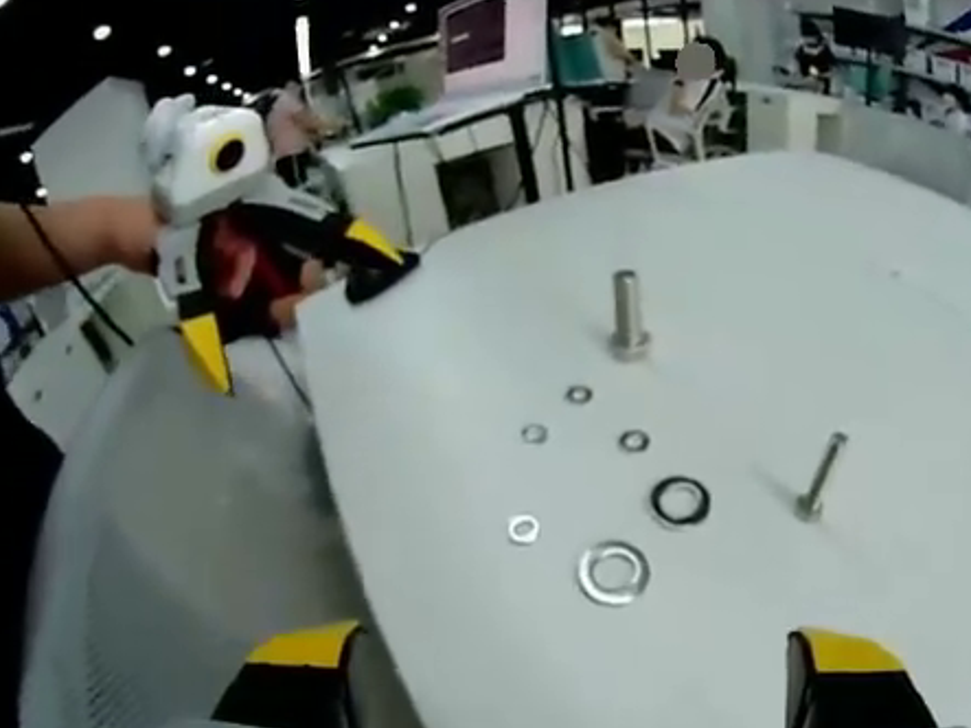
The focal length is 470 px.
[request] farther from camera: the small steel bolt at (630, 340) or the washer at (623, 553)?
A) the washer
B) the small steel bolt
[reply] B
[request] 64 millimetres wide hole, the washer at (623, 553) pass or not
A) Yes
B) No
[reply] A
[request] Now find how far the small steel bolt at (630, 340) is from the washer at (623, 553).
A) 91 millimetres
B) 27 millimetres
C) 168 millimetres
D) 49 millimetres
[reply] C
